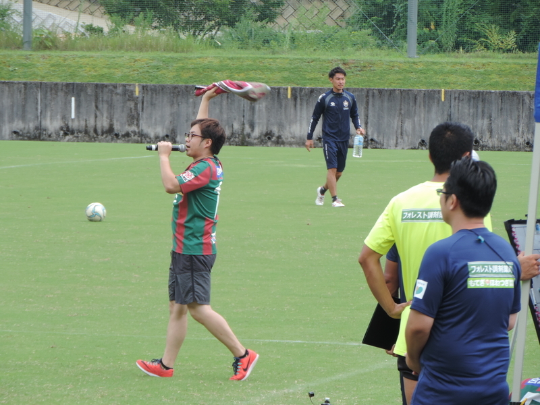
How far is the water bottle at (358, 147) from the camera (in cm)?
6580.0
